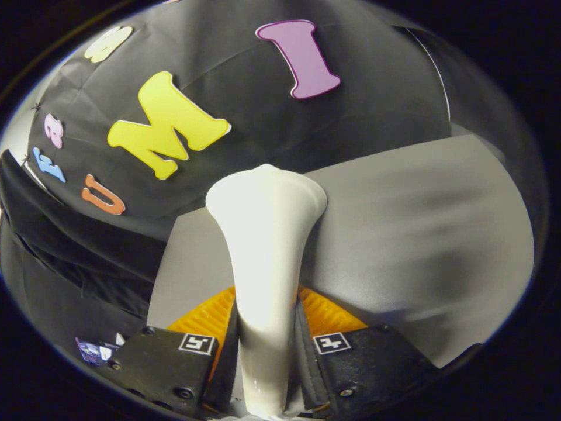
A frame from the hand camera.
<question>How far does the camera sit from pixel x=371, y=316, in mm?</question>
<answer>98</answer>
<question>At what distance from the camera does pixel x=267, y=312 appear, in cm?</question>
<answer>9.5</answer>
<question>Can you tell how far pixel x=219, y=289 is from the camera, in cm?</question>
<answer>17.3</answer>
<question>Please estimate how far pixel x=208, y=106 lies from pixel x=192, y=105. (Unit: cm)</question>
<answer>4.5</answer>
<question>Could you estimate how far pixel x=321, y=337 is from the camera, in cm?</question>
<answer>6.3</answer>
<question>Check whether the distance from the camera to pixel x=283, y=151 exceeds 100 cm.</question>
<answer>no</answer>
